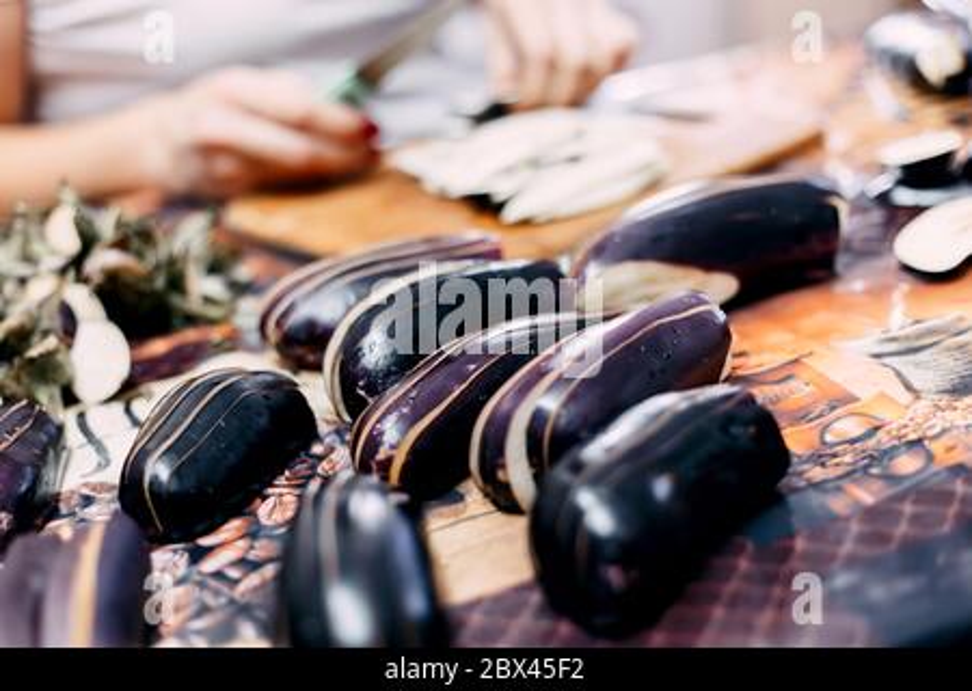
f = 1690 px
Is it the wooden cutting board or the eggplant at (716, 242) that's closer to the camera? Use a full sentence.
Comparing how far the wooden cutting board and the eggplant at (716, 242) are from the camera, the nearer is the eggplant.
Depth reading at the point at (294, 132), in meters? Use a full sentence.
Relative to the camera, the point at (294, 132) sits at a depth of 0.997 m.
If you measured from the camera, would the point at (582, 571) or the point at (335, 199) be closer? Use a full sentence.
Between the point at (582, 571) and the point at (335, 199), the one more in the foreground is the point at (582, 571).
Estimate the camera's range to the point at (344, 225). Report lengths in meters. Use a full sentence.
The camera depth at the point at (344, 225) is 0.941 m.
